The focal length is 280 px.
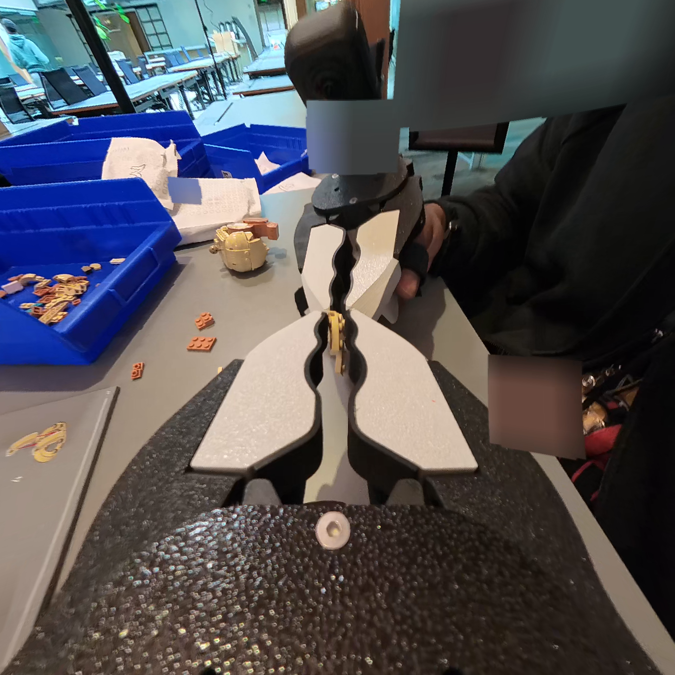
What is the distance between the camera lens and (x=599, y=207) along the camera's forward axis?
0.761ft

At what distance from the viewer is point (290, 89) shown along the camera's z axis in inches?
104.13

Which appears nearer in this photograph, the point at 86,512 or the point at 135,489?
the point at 135,489

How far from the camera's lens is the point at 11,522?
0.18 m

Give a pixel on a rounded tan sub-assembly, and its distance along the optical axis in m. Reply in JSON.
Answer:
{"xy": [241, 248], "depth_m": 0.329}

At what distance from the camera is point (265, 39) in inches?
185.92

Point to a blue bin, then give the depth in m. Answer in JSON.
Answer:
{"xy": [120, 292], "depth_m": 0.285}

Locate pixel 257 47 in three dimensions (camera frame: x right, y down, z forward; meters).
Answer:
(-1.356, -4.891, 4.779)

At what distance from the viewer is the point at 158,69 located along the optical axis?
4701mm

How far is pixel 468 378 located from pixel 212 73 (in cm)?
689.1

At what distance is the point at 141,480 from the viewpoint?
60 mm

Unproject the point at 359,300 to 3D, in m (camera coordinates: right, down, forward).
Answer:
(0.012, -0.021, 0.157)

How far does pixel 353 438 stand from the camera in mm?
73

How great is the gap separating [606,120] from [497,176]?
149 mm

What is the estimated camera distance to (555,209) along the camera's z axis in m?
0.30

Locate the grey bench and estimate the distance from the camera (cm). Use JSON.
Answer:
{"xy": [237, 310], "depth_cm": 31.0}

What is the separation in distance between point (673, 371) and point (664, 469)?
0.07 metres

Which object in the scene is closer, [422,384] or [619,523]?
[422,384]

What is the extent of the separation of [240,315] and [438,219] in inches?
8.49

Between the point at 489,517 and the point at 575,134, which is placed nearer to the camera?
the point at 489,517
